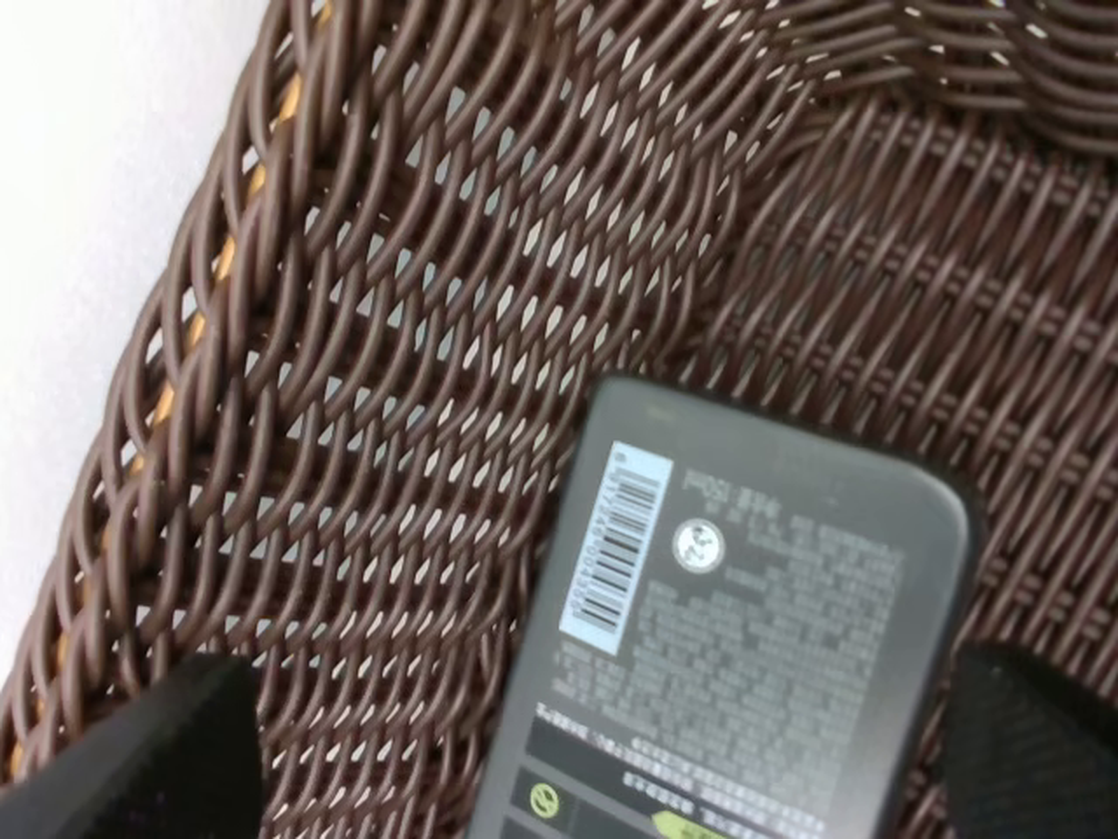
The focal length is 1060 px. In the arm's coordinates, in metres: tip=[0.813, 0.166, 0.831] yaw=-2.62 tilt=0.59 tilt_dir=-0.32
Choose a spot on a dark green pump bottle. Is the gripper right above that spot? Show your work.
Dark green pump bottle: at (752, 612)
Where the gripper would land: (707, 626)
Error right in the picture ≈ 0.007 m
Error up in the picture ≈ 0.003 m
Picture right, in the arm's axes = (cos(yaw), sin(yaw)) = (cos(-2.62), sin(-2.62)) = (-0.867, -0.498)
Picture up, in the arm's axes = (-sin(yaw), cos(yaw)) = (0.498, -0.867)
Move = error right × picture right + error up × picture up = 0.007 × (-0.867, -0.498) + 0.003 × (0.498, -0.867) = (-0.005, -0.006) m
Target = tip + move = (0.813, 0.166) + (-0.005, -0.006) = (0.808, 0.160) m
Distance to move = √((-0.005)² + (-0.006)²) = 0.008 m
Lined up (within 0.02 m)? 0.008 < 0.02, so yes
